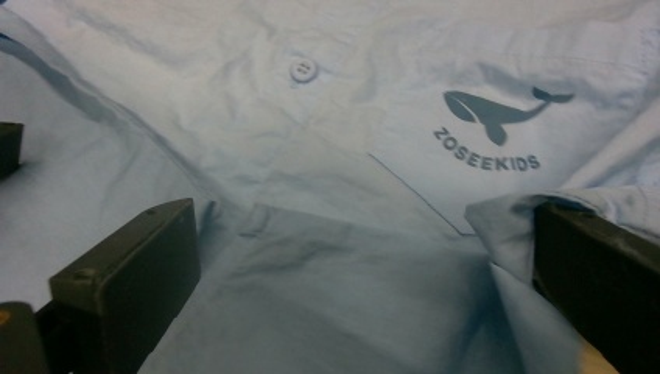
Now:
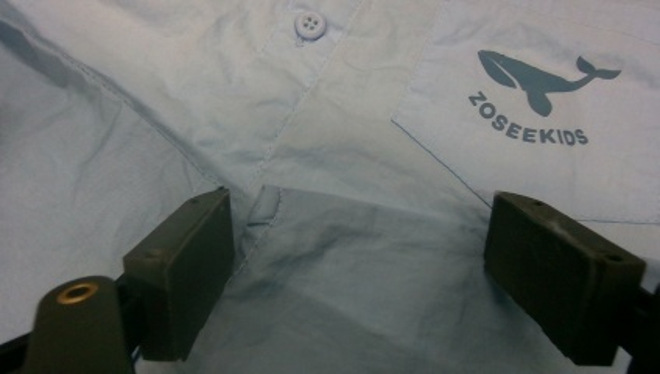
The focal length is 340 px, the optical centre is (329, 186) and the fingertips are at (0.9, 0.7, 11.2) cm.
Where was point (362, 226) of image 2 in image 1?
[338, 242]
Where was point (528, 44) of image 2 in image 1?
[487, 81]
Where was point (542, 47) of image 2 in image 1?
[500, 82]
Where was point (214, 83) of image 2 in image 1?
[220, 117]
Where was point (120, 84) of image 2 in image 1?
[143, 119]
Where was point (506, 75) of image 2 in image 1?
[467, 111]
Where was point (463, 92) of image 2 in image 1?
[429, 128]
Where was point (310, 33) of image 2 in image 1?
[303, 77]
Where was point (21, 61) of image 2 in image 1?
[64, 99]
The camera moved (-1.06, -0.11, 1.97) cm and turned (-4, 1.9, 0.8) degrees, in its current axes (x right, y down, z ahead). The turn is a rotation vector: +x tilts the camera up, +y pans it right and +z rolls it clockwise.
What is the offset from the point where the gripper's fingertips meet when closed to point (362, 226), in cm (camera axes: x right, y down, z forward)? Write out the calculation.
In image 1: (338, 242)
Lens distortion: small
Without the rotation = (338, 242) rotated by (4, -1.9, -0.8) degrees = (327, 218)
Shift in x = 327 - 362 = -35 px
Pixels from centre = 327 - 329 = -2 px
Depth = (focal length * move right - pixels from centre * move ahead) / shift = (340 * (-1.06) - (-2) * 1.97) / (-35) = (-360.4 - (-3.94)) / (-35) = -356.46 / (-35) = 10.2 cm
Right of the camera = (x - centre x) * depth / focal length = (362 - 329) * 10.2 / 340 = 1.0 cm
Down from the camera = (y - centre y) * depth / focal length = (226 - 186) * 10.2 / 340 = 1.2 cm
Offset = (right, down, depth) - fingertips = (1.0, 1.2, 10.2) - (0.9, 0.7, 11.2) = (0.1, 0.5, -1.0) cm
Would closing now pinch that exact spot? yes
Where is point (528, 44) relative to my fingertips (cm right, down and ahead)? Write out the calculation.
In image 1: (487, 81)
Lens distortion: small
Without the rotation = (487, 81) rotated by (4, -1.9, -0.8) degrees = (476, 54)
Shift in x = 476 - 528 = -52 px
Pixels from centre = 476 - 329 = 147 px
Depth = (focal length * move right - pixels from centre * move ahead) / shift = (340 * (-1.06) - 147 * 1.97) / (-52) = (-360.4 - 289.59) / (-52) = -649.99 / (-52) = 12.5 cm
Right of the camera = (x - centre x) * depth / focal length = (528 - 329) * 12.5 / 340 = 7.3 cm
Down from the camera = (y - centre y) * depth / focal length = (44 - 186) * 12.5 / 340 = -5.2 cm
Offset = (right, down, depth) - fingertips = (7.3, -5.2, 12.5) - (0.9, 0.7, 11.2) = (6.4, -5.9, 1.3) cm
Would closing now pinch that exact spot? no
